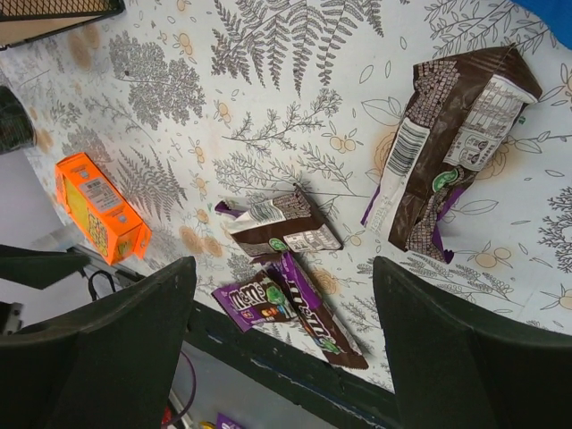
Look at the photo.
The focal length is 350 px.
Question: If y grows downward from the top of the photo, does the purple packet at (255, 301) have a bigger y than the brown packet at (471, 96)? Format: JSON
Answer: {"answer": "yes"}

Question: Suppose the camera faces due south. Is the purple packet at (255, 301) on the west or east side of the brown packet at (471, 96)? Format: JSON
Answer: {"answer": "east"}

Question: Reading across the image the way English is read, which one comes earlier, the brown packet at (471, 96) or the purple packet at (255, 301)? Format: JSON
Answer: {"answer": "the purple packet"}

